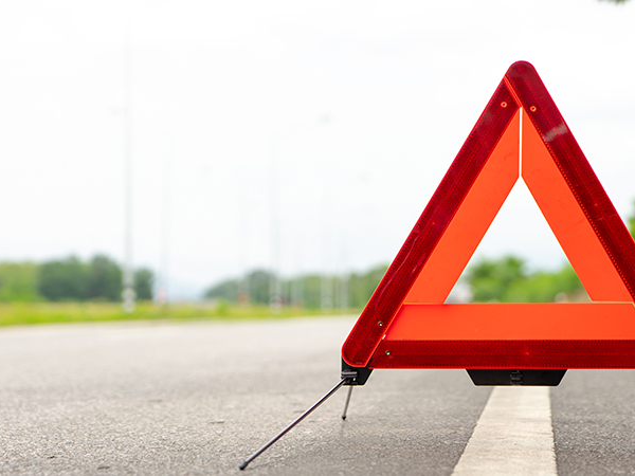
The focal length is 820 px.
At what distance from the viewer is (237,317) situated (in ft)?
110

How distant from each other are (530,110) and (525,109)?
0.02m

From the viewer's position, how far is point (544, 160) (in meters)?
3.43

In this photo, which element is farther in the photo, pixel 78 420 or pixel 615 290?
pixel 78 420

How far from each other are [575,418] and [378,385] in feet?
6.40

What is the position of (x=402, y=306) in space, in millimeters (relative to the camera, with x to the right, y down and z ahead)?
(357, 286, 3429)

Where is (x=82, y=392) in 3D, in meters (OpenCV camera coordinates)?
(-1.66, 1.09, 5.76)

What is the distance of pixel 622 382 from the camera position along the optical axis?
627 centimetres

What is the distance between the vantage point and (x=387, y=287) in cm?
338

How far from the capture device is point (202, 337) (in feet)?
44.6

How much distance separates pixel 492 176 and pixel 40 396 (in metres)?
3.63

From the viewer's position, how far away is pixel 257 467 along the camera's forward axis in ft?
10.5

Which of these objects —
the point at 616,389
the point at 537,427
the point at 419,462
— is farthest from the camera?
the point at 616,389

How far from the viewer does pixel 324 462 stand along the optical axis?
3.27m

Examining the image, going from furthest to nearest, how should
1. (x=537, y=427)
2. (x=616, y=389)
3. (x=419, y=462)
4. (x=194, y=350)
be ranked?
(x=194, y=350)
(x=616, y=389)
(x=537, y=427)
(x=419, y=462)

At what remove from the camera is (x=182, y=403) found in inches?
204

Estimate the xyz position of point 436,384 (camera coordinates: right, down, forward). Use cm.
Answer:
(91, 112, 623)

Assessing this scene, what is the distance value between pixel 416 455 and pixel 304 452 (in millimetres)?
477

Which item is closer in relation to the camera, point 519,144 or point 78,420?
point 519,144

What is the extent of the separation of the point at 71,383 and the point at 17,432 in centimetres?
234

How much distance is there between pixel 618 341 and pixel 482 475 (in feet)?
2.64

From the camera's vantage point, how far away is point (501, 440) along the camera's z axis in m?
3.69
